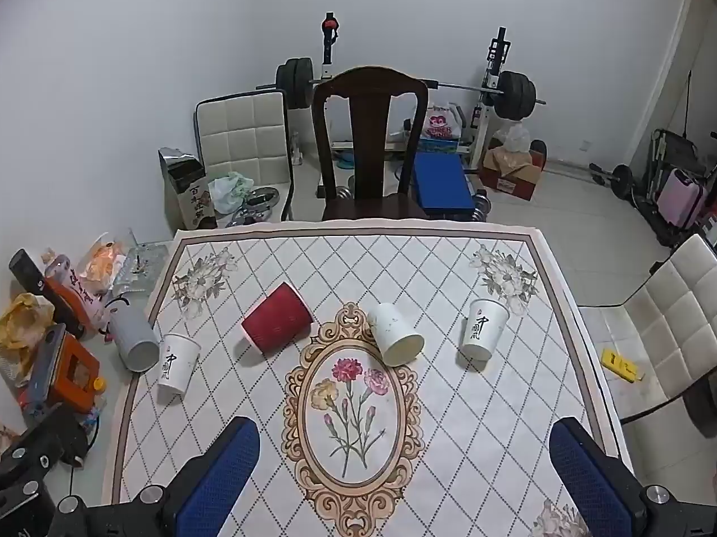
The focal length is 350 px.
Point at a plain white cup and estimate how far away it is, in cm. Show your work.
Location: (395, 333)
Endpoints: (370, 311), (412, 360)
Size in pixels = sqrt((412 - 370)^2 + (360 - 311)^2) = 65 px
Actual size ≈ 10.7 cm
Distance from the camera = focal length * actual size / size in pixels = 350 * 10.7 / 65 = 57.6 cm
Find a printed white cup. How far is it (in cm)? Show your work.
Location: (483, 330)
Endpoints: (473, 363), (492, 299)
Size in pixels = sqrt((492 - 473)^2 + (363 - 299)^2) = 67 px
Actual size ≈ 11.5 cm
Distance from the camera = focal length * actual size / size in pixels = 350 * 11.5 / 67 = 60.1 cm
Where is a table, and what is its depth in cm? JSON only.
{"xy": [464, 276], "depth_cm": 70.3}
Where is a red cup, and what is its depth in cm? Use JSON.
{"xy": [276, 318], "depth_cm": 52.8}
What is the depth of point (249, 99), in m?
1.079
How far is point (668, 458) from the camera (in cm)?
117.1
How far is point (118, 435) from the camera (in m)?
0.430
